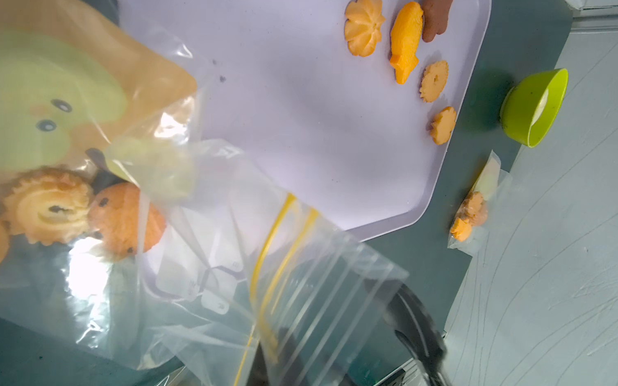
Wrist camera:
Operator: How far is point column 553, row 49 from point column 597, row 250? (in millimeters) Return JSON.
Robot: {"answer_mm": 367}
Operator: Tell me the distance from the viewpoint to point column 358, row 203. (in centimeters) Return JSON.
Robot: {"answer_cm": 32.4}
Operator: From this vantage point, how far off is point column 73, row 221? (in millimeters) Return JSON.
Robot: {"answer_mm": 126}
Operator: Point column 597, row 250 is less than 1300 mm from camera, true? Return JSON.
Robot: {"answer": true}
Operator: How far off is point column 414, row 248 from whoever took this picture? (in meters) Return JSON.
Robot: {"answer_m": 0.474}
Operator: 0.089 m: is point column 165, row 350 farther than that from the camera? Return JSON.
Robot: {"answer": true}
